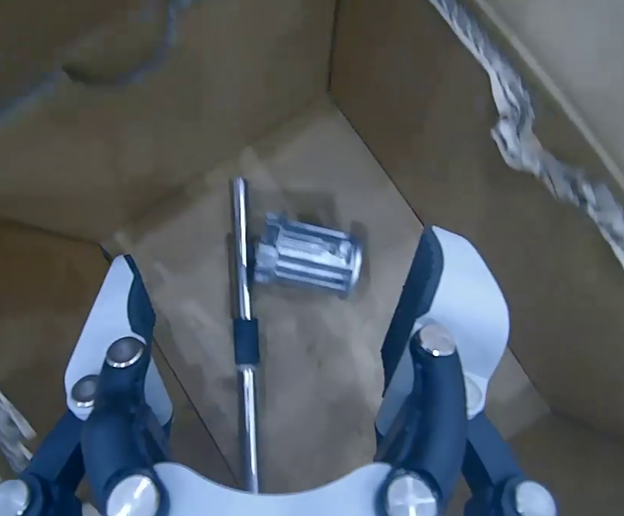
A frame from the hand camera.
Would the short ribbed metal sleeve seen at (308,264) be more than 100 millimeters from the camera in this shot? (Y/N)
Y
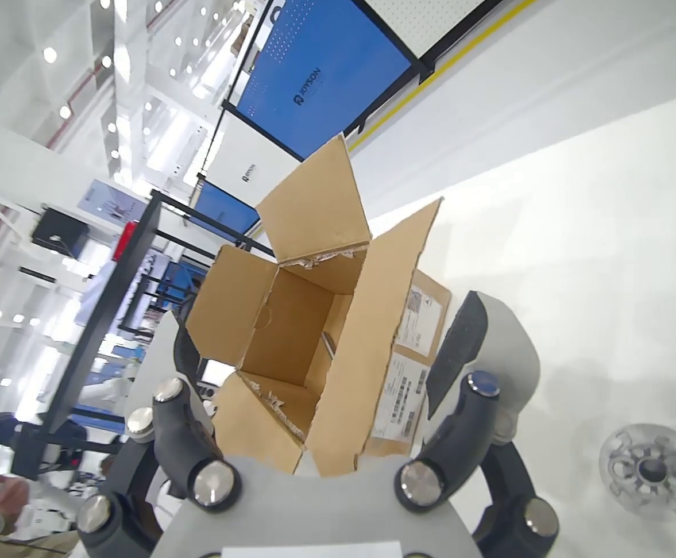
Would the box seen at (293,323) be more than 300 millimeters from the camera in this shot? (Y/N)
Y
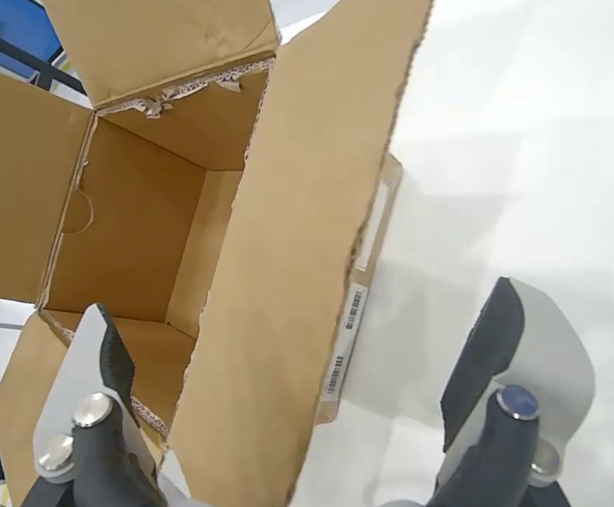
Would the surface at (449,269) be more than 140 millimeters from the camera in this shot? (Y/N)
Y
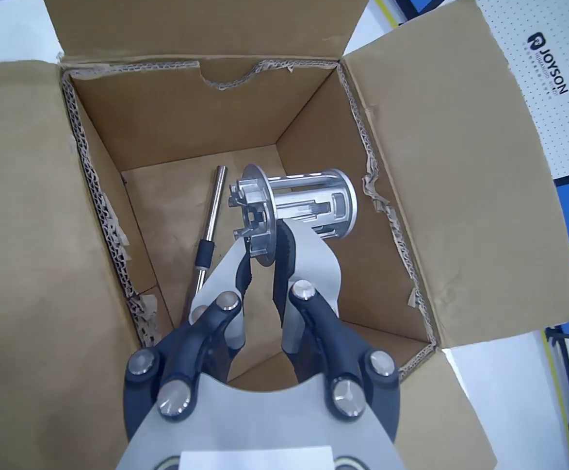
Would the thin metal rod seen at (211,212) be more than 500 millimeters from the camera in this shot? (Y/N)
N
